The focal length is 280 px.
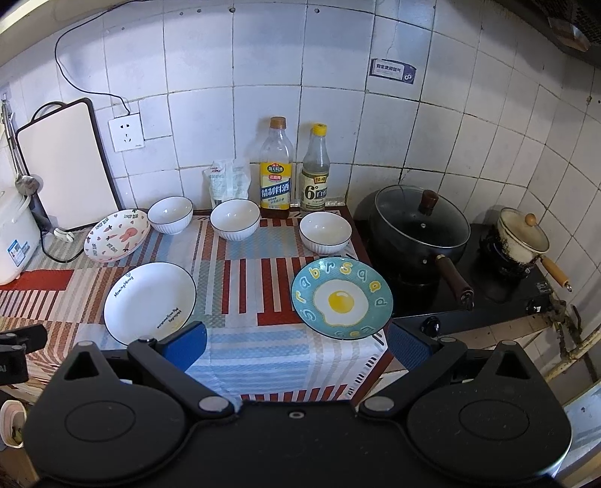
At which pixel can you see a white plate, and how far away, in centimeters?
(149, 300), 51.3 centimeters

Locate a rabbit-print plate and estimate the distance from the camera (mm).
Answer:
(117,235), 642 mm

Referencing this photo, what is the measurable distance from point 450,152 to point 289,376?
72.9 cm

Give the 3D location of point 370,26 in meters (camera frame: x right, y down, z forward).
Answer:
(0.165, -0.515, 0.448)

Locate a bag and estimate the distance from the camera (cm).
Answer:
[227,180], 67.0 cm

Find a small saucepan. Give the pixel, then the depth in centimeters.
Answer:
[522,237], 65.9 centimeters

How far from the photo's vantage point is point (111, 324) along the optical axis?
44.7cm

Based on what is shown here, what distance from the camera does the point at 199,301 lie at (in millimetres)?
532

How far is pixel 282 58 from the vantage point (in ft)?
1.622

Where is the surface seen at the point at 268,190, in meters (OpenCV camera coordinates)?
(-0.068, -0.165, 0.665)

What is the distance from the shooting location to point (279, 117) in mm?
569

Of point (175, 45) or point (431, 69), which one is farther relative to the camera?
point (431, 69)

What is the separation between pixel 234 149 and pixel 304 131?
17.5 centimetres

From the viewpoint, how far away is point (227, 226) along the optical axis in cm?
64.7

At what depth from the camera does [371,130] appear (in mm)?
636

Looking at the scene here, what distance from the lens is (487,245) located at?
2.523 feet

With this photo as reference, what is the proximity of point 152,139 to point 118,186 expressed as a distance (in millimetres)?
177

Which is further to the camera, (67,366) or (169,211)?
(169,211)

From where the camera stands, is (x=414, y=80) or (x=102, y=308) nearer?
(x=102, y=308)

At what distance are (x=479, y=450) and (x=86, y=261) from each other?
31.26 inches

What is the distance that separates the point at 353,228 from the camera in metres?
0.711

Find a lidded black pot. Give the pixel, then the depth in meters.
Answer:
(419, 229), 0.589 meters

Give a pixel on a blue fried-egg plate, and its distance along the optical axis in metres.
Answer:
(342, 298), 0.549 metres
